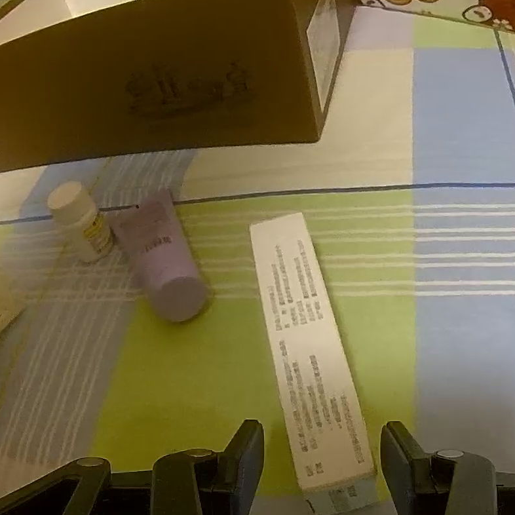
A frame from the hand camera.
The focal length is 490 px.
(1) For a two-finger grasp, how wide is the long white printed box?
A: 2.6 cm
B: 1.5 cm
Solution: A
